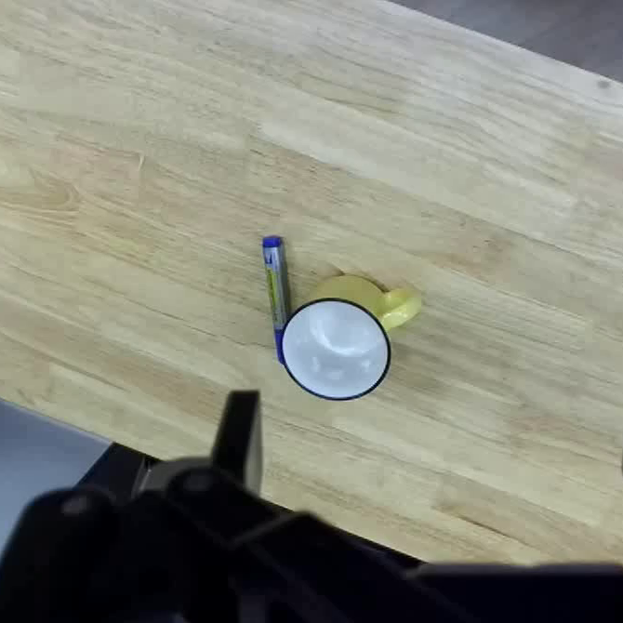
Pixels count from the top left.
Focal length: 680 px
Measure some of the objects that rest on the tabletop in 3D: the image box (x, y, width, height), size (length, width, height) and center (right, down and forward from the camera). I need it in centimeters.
1. yellow enamel mug: [281, 275, 141, 125], [10.5, 9.4, 9.0], [3.2, 1.3, 61.6] cm

